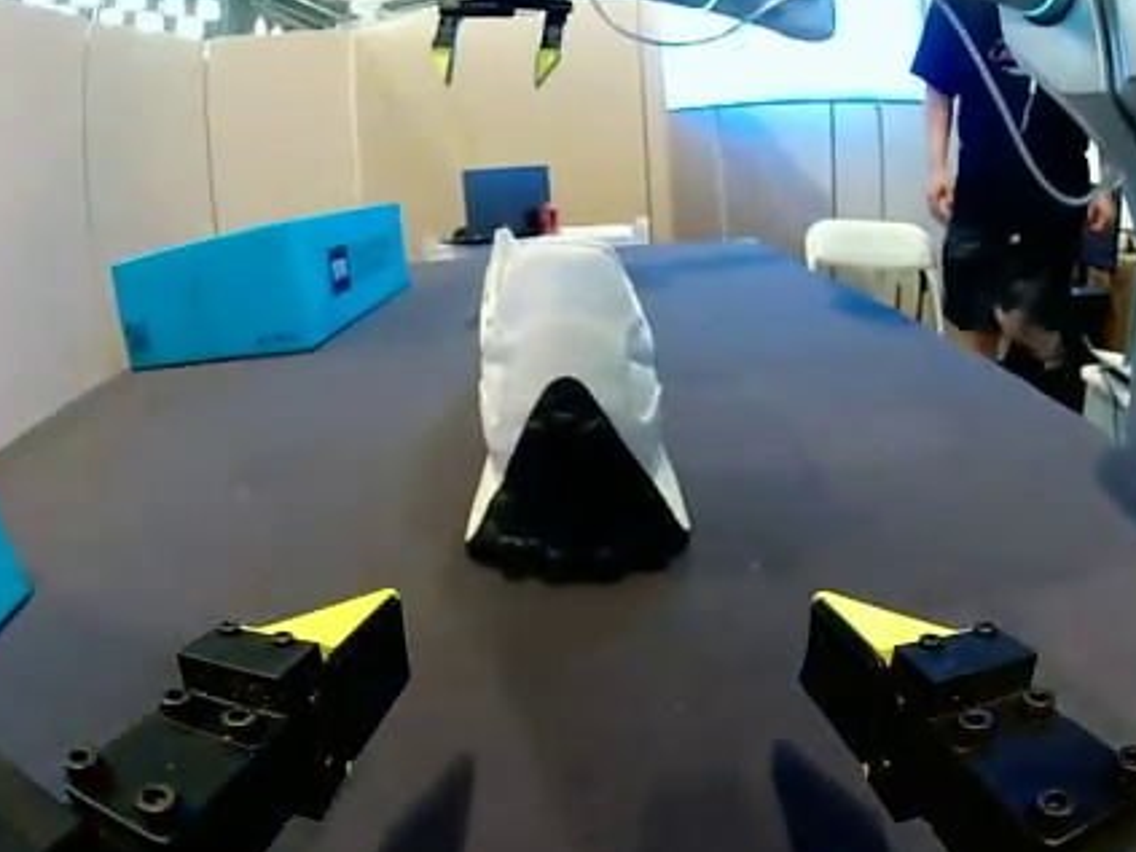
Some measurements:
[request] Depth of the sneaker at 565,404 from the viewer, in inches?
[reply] Looks like 7 inches.
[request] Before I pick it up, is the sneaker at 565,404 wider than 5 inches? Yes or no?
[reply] no
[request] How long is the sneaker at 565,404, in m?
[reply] Roughly 0.13 meters.
